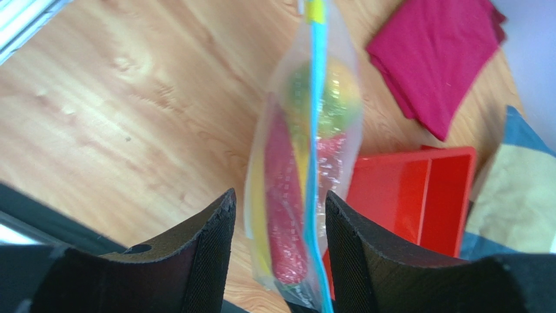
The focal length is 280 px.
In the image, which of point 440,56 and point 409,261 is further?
point 440,56

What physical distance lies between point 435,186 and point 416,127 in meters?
0.126

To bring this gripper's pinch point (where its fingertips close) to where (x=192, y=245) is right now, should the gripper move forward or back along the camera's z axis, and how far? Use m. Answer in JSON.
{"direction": "back", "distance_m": 0.070}

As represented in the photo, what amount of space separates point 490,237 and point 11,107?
77.7 centimetres

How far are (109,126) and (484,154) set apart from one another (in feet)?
2.395

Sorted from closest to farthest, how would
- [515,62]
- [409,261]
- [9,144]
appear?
[409,261] → [9,144] → [515,62]

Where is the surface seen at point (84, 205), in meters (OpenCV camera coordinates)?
(-0.224, 0.053, 0.317)

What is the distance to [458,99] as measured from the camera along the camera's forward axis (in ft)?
1.699

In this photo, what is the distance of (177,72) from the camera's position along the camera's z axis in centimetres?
33.0

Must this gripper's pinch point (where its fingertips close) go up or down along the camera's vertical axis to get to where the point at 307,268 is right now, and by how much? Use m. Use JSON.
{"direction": "down", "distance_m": 0.068}

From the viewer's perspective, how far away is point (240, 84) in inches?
14.37

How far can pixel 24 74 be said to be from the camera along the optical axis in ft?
0.893

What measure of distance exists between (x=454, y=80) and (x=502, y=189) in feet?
0.830

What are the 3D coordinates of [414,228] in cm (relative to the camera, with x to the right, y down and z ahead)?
(27.2, 14.2, 57.7)

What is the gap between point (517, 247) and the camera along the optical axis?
0.541 meters

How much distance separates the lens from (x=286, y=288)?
233mm

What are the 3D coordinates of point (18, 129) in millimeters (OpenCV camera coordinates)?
(-263, -29, 279)

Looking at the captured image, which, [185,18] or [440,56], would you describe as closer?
[185,18]

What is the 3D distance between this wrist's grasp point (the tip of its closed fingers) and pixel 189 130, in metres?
0.237

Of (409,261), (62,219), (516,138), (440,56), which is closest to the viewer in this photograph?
(409,261)

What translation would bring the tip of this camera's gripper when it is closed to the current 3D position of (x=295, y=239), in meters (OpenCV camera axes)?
(0.011, 0.045, 0.076)

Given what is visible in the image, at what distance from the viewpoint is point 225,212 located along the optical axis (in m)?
0.118

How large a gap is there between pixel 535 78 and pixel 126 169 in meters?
0.792

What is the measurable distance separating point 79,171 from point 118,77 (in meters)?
0.113

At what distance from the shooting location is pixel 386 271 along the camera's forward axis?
0.062 metres

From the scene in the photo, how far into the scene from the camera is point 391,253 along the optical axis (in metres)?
0.072

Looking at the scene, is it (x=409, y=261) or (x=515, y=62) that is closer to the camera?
(x=409, y=261)
